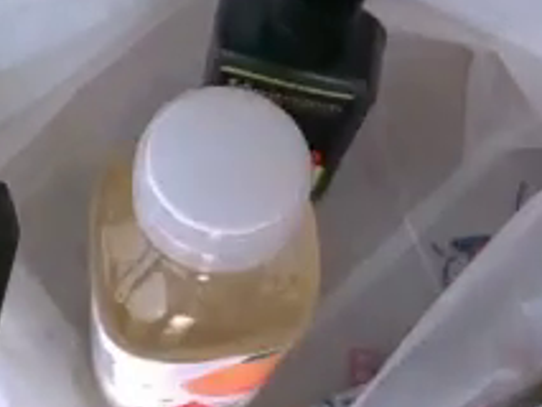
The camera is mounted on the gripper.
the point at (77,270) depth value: 34 cm.
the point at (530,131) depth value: 38 cm.
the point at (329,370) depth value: 33 cm.
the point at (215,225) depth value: 17 cm.
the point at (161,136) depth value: 17 cm.
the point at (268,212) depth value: 17 cm.
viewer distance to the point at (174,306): 19 cm.
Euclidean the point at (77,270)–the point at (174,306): 16 cm.
